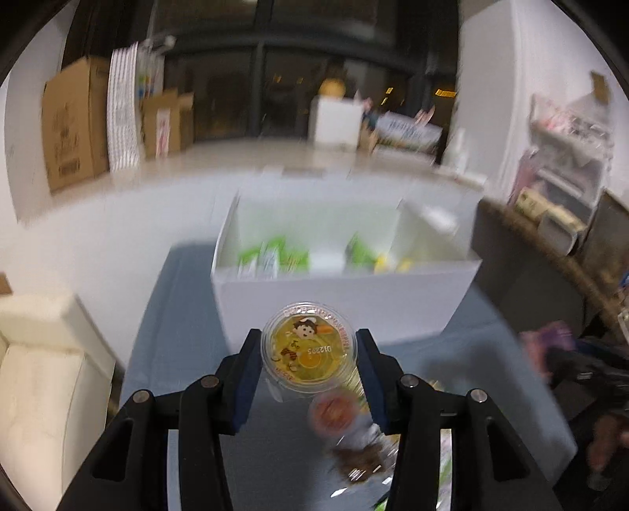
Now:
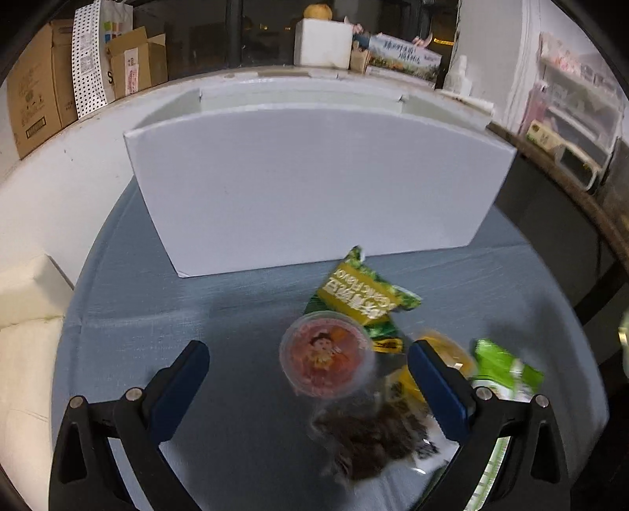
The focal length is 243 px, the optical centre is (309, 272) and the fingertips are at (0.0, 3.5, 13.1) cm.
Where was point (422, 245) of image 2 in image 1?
[404, 334]
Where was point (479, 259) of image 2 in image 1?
[452, 342]
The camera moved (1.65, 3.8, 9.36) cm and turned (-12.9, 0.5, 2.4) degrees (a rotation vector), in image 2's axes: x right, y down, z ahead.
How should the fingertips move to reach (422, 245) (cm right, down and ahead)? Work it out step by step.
In image 1: (404, 334)
Lens distortion: too large to triangulate
Estimated depth ≈ 20.2 cm
Right of the camera ≈ 10.2 cm
Down from the camera ≈ -2.4 cm
Offset = (right, down, depth) - fingertips = (10.2, -2.4, 20.2) - (0.0, 3.5, 13.1) = (10.2, -5.9, 7.1) cm
Would closing now pinch that exact spot? no
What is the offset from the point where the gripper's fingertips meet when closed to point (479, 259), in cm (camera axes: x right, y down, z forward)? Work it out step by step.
In image 1: (452, 342)
Lens distortion: too large to triangulate
Estimated depth ≈ 21.1 cm
Right of the camera ≈ 18.0 cm
Down from the camera ≈ -1.3 cm
Offset = (right, down, depth) - fingertips = (18.0, -1.3, 21.1) - (0.0, 3.5, 13.1) = (18.0, -4.8, 8.0) cm
Would closing now pinch that exact spot? no
